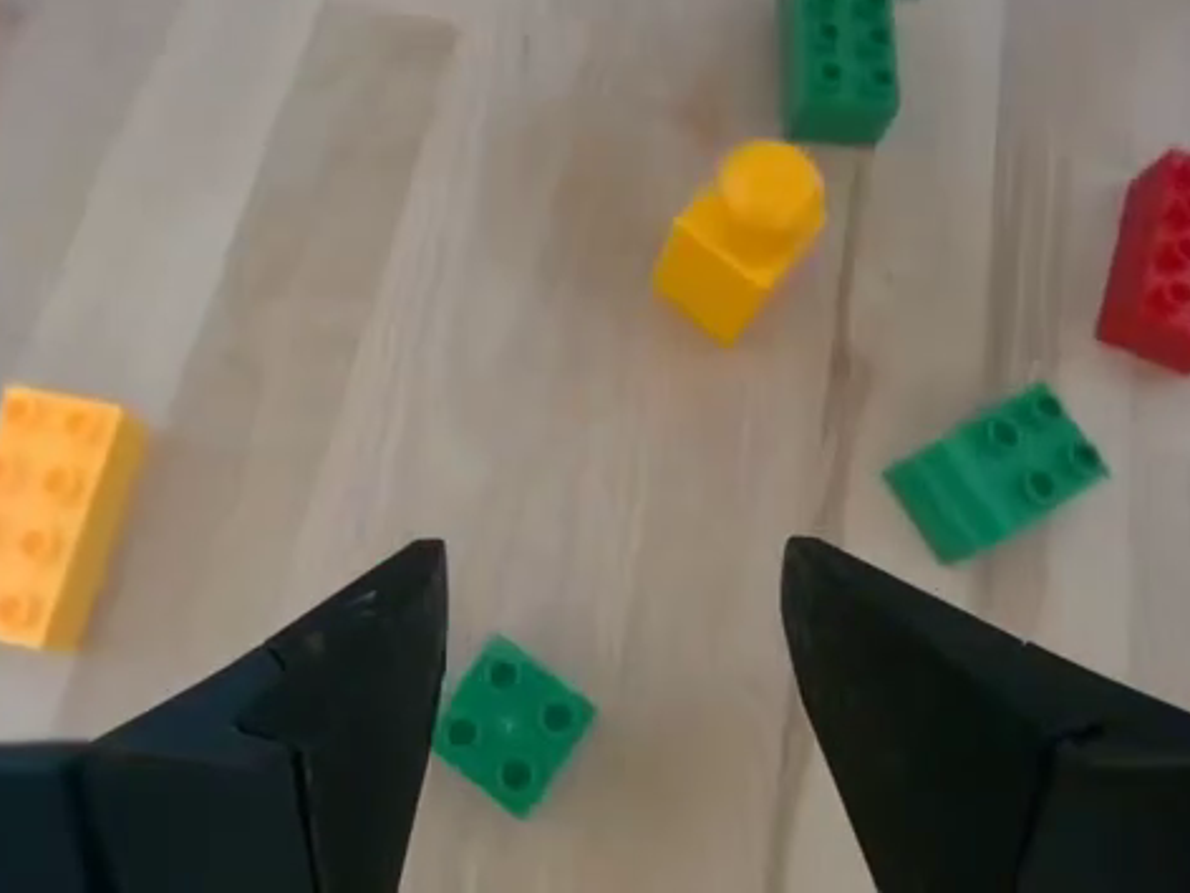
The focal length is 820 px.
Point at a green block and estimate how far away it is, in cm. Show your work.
Pixel: (1017, 462)
Edges: (917, 522), (1077, 426)
Apparent span = √((1077 − 917)² + (522 − 426)²) = 187 px
Physical span ≈ 5.5 cm
Depth = focal length × physical span ÷ apparent span = 820 × 5.5 ÷ 187 = 24.1 cm
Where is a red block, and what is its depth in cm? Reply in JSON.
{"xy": [1178, 296], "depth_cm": 24.3}
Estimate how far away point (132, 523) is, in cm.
22.8
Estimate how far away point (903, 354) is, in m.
0.26
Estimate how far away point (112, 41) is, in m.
0.27
